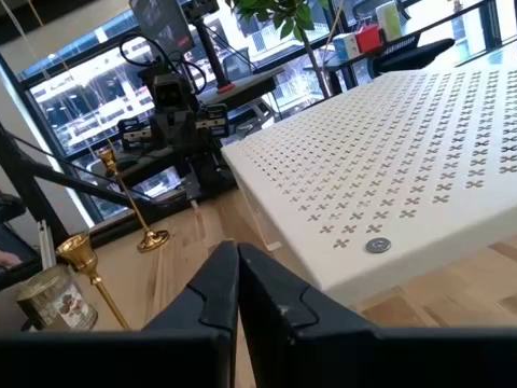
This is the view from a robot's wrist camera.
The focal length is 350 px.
Give the straight-line distance between the gold holder at column 75, row 249 and the tool tip. In m, please. Tell me briefly.
Answer:
0.244 m away.
